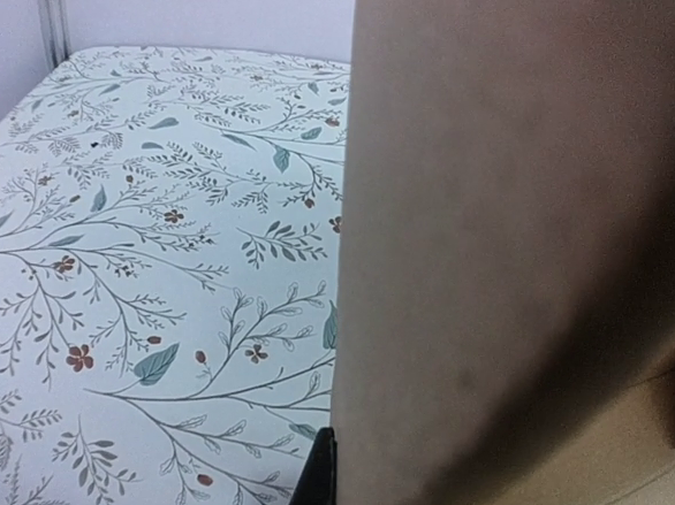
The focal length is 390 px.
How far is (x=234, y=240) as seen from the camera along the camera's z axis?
0.902ft

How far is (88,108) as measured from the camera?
1.156 ft

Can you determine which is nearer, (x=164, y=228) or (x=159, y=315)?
(x=159, y=315)

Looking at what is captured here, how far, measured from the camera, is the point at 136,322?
0.718 ft

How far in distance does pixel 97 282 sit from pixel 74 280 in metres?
0.019

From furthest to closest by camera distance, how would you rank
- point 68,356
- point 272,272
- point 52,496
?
point 272,272 > point 68,356 > point 52,496

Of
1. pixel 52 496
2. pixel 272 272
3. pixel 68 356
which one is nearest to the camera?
pixel 52 496

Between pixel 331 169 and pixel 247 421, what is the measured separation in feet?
0.750

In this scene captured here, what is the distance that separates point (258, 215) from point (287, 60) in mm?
305

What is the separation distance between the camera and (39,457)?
0.152 meters

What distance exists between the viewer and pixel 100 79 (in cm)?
39.6

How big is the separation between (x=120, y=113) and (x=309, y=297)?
291 mm

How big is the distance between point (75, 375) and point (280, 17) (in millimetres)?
483

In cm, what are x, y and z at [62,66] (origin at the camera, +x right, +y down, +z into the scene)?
(-38.4, -25.6, 41.1)

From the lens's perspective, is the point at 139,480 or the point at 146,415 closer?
the point at 139,480

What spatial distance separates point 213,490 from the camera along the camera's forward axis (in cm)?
16.8

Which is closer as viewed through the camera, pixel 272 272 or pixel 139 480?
pixel 139 480

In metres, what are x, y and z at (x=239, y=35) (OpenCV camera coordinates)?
(-0.139, -0.303, 0.479)

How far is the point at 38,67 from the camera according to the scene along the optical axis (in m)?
0.419

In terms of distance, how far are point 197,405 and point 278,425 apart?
46 millimetres

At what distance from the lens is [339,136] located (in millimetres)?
385

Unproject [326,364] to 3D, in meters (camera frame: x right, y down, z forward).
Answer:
(-0.007, 0.066, 0.227)

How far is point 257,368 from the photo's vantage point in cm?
21.7
